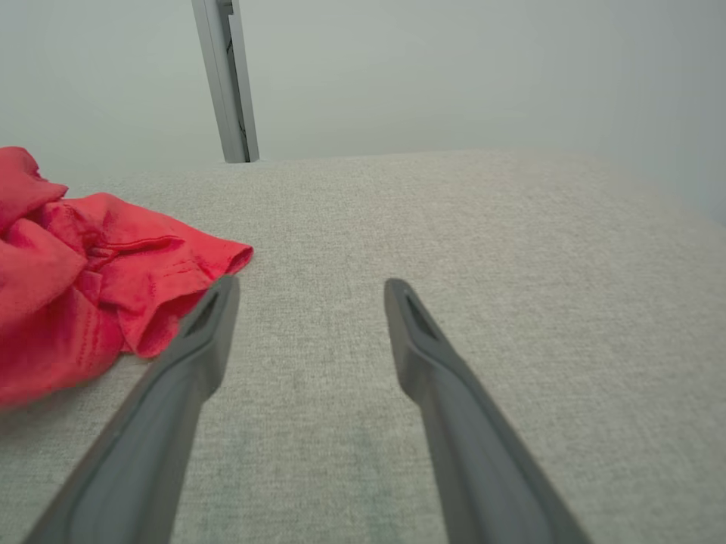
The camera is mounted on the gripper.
The depth gap between the point at (20, 366) and the farther point at (104, 361) is 1 in.
The depth gap between the point at (73, 275) and the farther point at (372, 78) is 18 in.
From where the picture was taken, the point at (653, 149) is about 28 in away.
